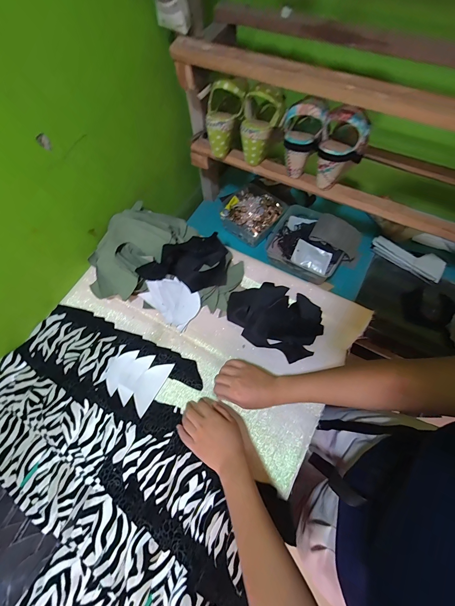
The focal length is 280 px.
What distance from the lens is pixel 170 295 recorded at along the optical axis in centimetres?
62.5

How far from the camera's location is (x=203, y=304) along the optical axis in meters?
0.615

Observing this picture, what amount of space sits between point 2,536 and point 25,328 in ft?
1.176

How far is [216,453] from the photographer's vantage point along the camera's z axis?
1.370ft

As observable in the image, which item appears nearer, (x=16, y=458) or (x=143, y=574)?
(x=143, y=574)

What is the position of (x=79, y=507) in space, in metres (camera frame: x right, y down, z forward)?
(-0.247, 0.341, 0.464)

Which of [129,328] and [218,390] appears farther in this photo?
[129,328]

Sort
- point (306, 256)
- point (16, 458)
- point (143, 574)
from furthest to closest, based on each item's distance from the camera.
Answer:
point (306, 256) > point (16, 458) > point (143, 574)

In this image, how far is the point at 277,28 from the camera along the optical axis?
55.0cm

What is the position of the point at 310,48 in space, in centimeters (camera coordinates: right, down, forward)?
(19.9, -60.9, 66.5)

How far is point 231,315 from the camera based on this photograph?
1.955 ft

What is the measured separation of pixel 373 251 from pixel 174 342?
62.8 cm

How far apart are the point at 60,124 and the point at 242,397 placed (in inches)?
23.90

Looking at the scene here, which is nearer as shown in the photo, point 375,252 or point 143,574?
point 143,574

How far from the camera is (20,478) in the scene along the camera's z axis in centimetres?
48.3

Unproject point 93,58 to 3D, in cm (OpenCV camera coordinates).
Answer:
(-24.6, -45.1, 51.3)

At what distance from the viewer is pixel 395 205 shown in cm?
57.1

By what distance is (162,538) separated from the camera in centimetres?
44.3

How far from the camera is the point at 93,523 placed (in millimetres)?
452

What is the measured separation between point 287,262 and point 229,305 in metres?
0.250

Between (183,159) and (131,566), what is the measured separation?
953 mm

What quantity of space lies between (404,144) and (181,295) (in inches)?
28.51

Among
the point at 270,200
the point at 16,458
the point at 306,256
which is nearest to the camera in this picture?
the point at 16,458
